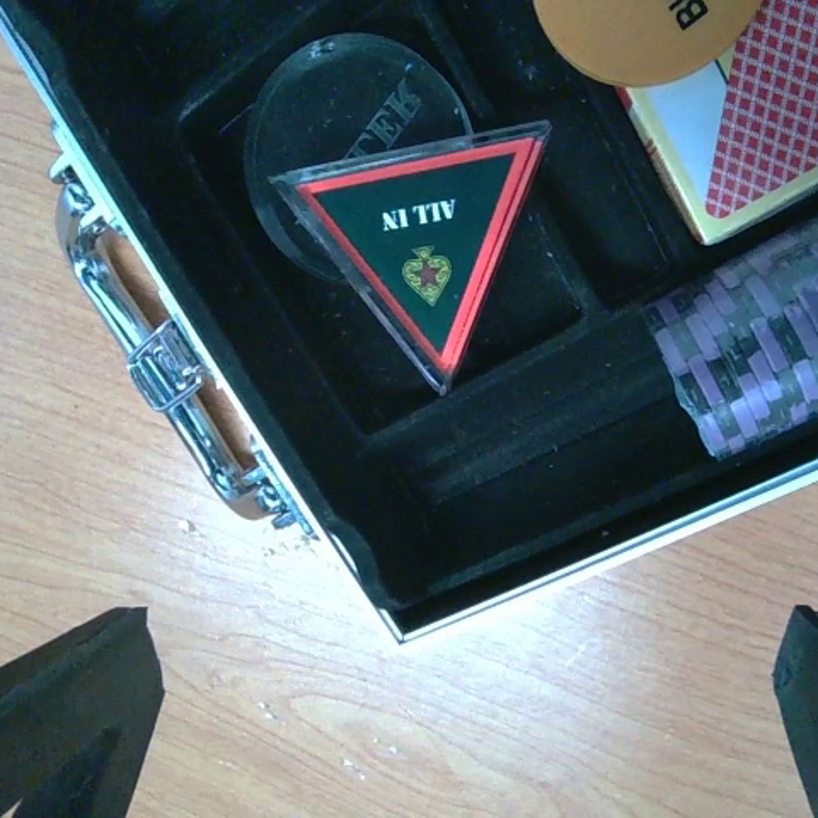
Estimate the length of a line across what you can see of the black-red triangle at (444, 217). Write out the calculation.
Real size ≈ 5.9 cm
Endpoints: (355, 289), (546, 137)
Size in pixels = √((546 - 355)² + (289 - 137)²) = 244 px
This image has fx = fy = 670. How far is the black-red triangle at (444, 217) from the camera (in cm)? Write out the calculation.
Distance = focal length × real size / size in pixels = 670 × 5.9 / 244 = 16.2 cm
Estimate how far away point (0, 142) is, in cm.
20.5
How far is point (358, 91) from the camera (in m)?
0.17
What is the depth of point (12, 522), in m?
0.24
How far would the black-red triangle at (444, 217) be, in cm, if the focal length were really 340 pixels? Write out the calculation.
Distance = focal length × real size / size in pixels = 340 × 5.9 / 244 = 8.2 cm
